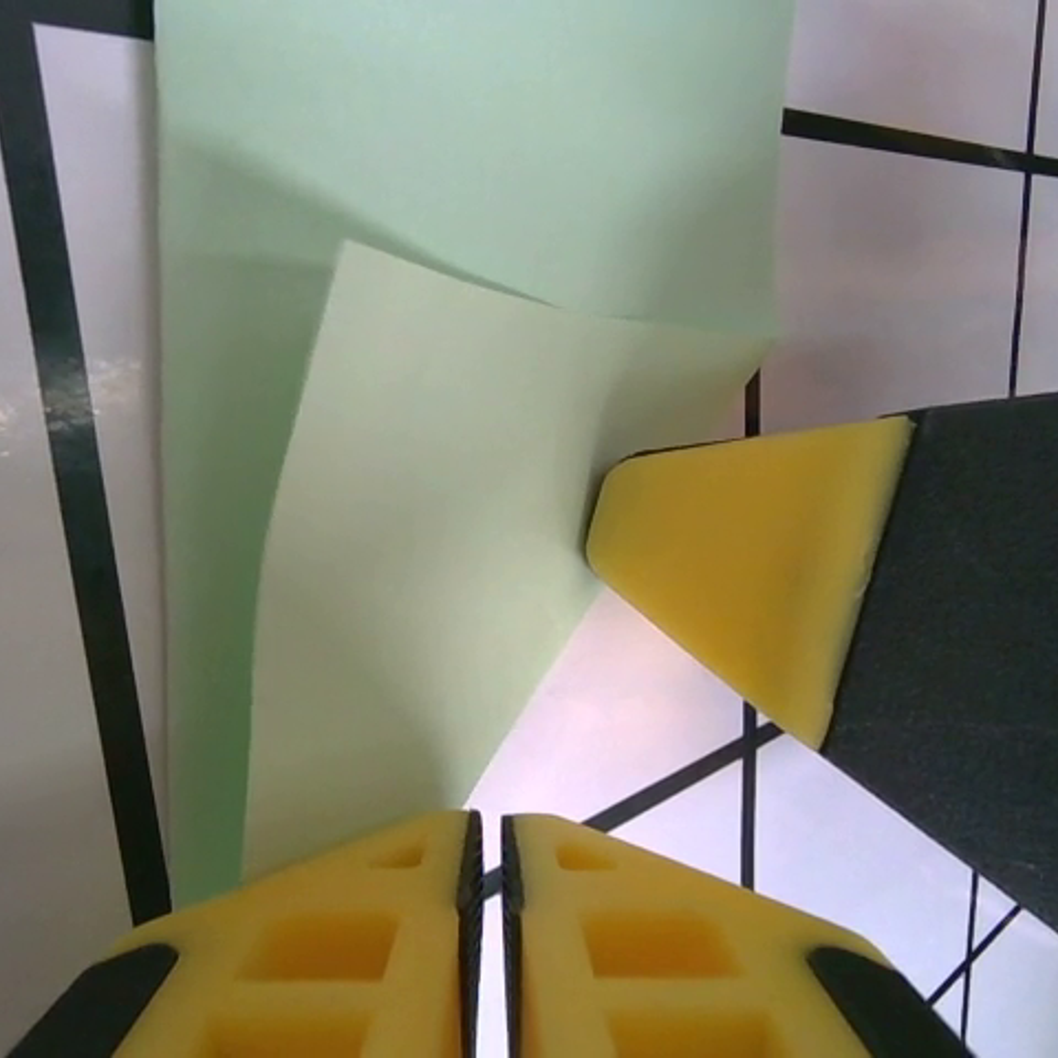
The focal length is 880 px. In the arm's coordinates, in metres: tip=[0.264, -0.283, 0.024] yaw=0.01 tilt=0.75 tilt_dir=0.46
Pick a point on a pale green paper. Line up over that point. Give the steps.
Pale green paper: pixel (565, 153)
Where the gripper would land: (415, 804)
Offset right in the picture: about 0.023 m
Offset up in the picture: about 0.078 m
Picture right, in the arm's axes = (cos(yaw), sin(yaw)) = (cos(0.01), sin(0.01)) = (1.000, 0.010)
Picture up, in the arm's axes = (-sin(yaw), cos(yaw)) = (-0.010, 1.000)
Move = offset right * picture right + offset up * picture up = 0.023 * (1.000, 0.010) + 0.078 * (-0.010, 1.000) = (0.022, 0.078) m
Target = tip + move = (0.264, -0.283) + (0.022, 0.078) = (0.286, -0.205) m
Length of the move = sqrt(0.022^2 + 0.078^2) = 0.081 m
Lined up before the move (within 0.02 m)? 0.081 >= 0.02, so no
